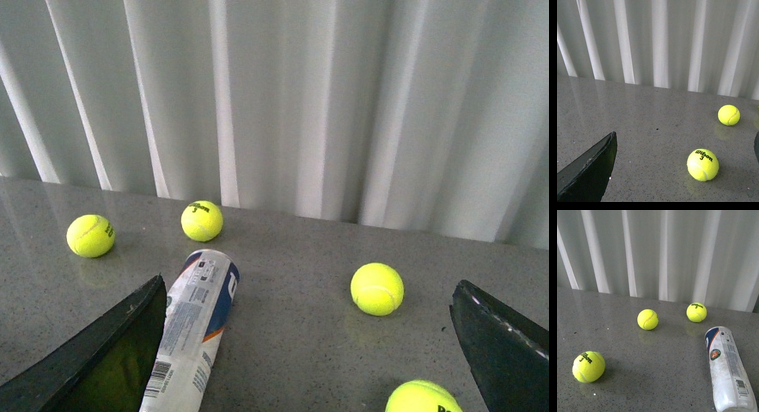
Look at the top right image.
grip width for the Wilson ball located at (702, 164)	7.0 centimetres
the Wilson ball located at (702, 164) distance from lens	35.1 centimetres
